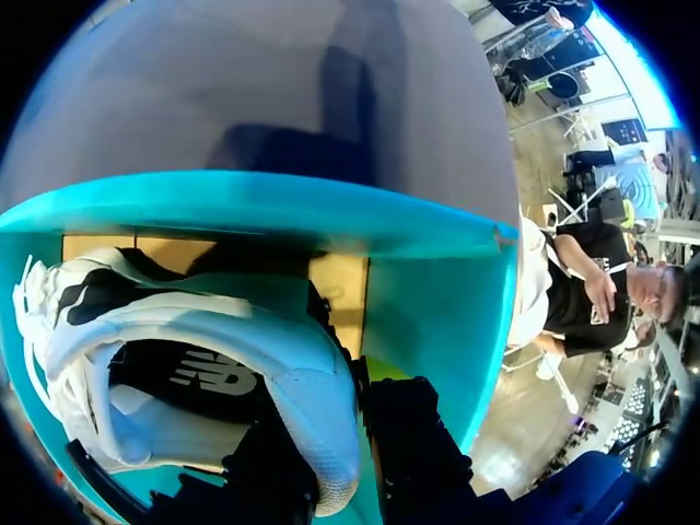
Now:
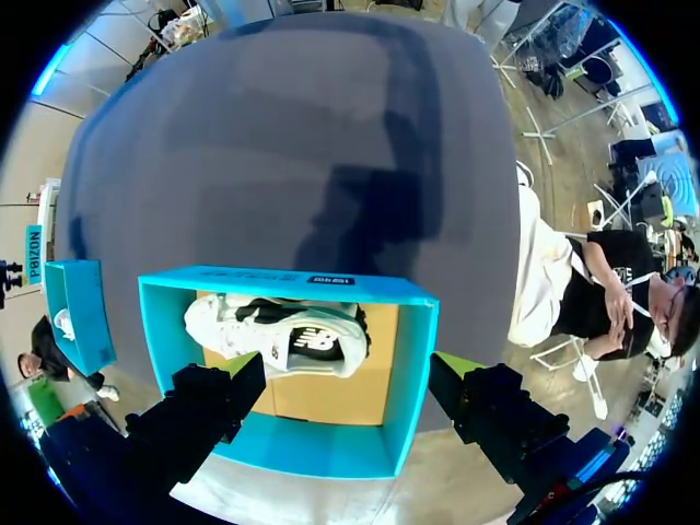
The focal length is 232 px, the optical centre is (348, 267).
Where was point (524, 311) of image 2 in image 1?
[527, 300]
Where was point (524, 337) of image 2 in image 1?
[524, 334]
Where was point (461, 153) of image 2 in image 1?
[447, 88]
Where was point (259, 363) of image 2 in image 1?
on the gripper
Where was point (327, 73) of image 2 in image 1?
out of view
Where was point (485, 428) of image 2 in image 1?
on the gripper
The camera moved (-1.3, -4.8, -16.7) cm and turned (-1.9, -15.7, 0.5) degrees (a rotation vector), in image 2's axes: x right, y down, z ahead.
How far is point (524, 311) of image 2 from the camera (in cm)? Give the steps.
Same point in image 1: (527, 300)
Lens distortion: too large to triangulate
Depth by eye ≈ 36.0 cm
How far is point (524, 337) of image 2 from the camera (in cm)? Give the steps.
Same point in image 1: (524, 334)
Lens distortion: too large to triangulate
Depth by eye ≈ 37.2 cm
